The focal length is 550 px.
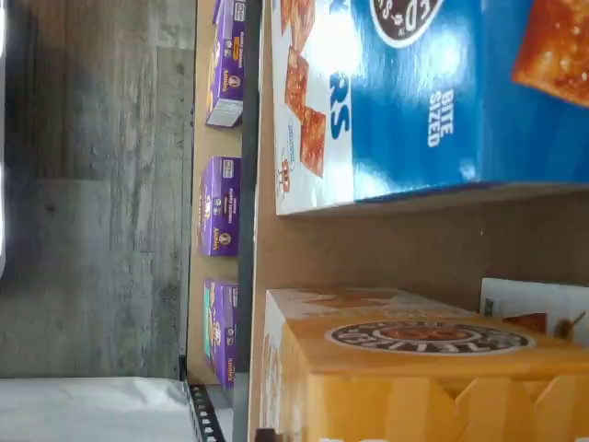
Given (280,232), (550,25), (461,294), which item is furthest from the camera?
(461,294)

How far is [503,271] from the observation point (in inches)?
14.40

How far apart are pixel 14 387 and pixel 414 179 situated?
0.96 metres

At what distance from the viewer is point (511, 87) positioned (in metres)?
0.12

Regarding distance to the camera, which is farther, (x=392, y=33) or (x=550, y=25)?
(x=392, y=33)

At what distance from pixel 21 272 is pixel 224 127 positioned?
0.42 metres

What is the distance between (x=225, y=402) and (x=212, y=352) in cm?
16.5

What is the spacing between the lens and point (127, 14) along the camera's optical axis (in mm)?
1010

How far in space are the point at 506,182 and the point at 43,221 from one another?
3.202 feet

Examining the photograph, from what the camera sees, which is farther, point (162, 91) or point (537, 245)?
point (162, 91)

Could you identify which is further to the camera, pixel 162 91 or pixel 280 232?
pixel 162 91

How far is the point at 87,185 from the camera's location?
3.231 feet

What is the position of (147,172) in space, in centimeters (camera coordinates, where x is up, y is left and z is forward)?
(10.6, 28.1, 101.1)

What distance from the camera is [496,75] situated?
0.394 feet

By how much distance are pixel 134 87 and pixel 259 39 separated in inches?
29.05

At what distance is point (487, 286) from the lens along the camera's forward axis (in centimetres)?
35.1

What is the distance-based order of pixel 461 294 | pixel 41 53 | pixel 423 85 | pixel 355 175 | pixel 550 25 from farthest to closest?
pixel 41 53, pixel 461 294, pixel 355 175, pixel 423 85, pixel 550 25

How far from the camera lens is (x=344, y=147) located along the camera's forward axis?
20.2 centimetres

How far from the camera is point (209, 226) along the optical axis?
78.3 cm

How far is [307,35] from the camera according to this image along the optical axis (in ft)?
0.80

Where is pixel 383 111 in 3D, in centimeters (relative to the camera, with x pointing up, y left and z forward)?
(3.6, -2.5, 17.0)

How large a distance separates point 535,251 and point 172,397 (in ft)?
2.40

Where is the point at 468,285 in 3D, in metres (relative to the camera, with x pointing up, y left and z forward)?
(-0.035, -0.107, 0.359)
